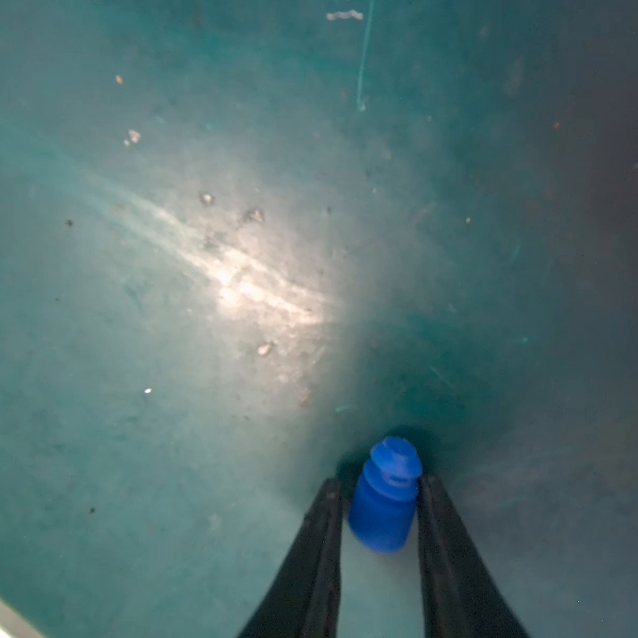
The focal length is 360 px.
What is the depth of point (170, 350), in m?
0.093
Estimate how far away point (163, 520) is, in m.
0.104
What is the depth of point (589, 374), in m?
0.086
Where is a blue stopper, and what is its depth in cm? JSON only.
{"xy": [384, 506], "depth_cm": 8.4}
